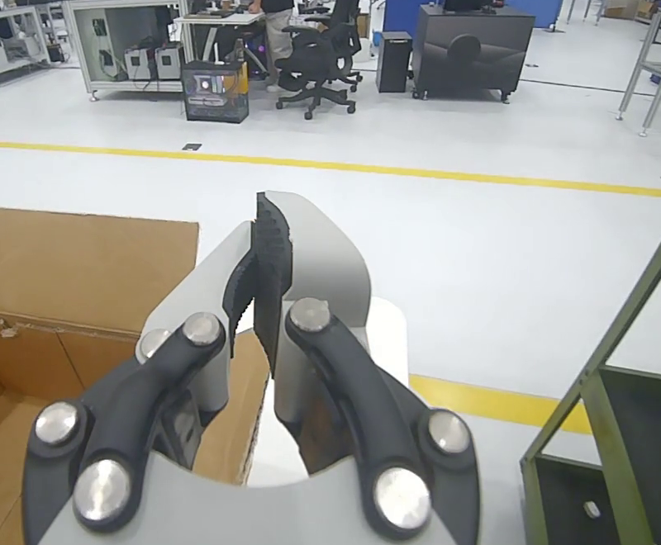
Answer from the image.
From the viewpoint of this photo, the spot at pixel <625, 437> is 71.2 cm away.
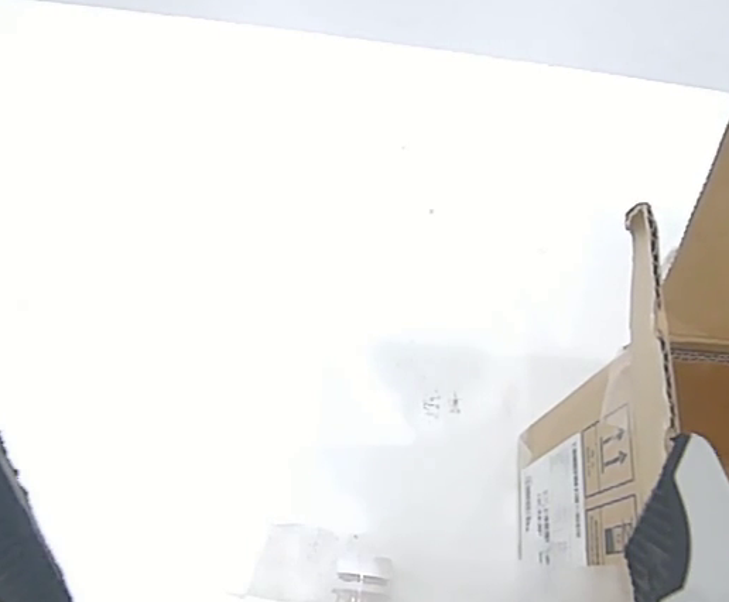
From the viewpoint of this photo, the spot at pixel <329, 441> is 41.3 cm away.
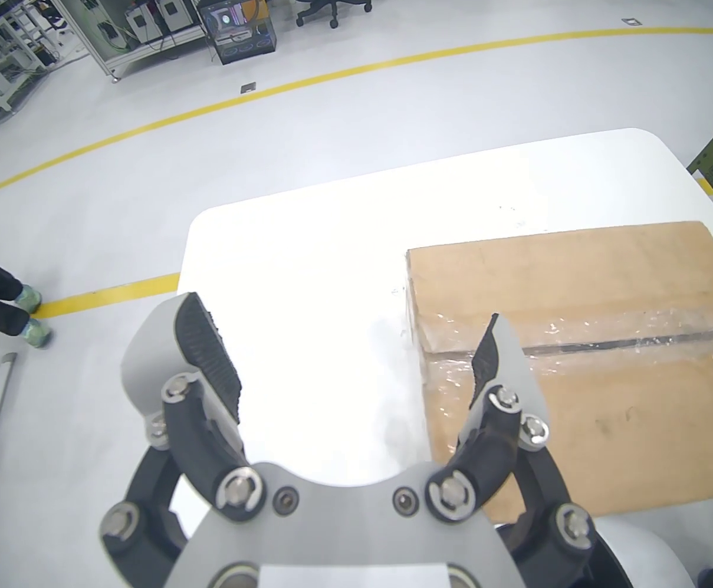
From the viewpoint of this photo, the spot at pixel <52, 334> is 127.3 cm away.
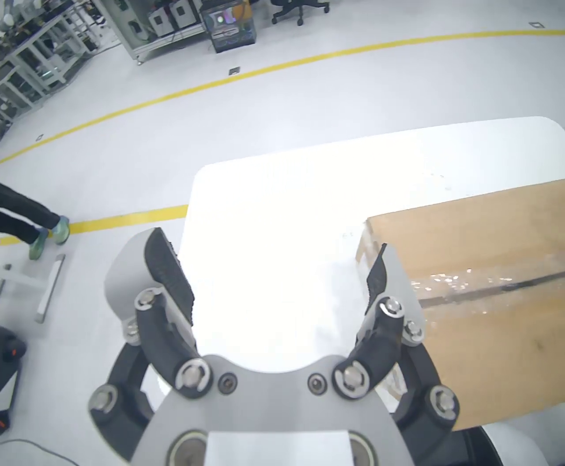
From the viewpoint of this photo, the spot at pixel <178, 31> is 235.9 cm away.
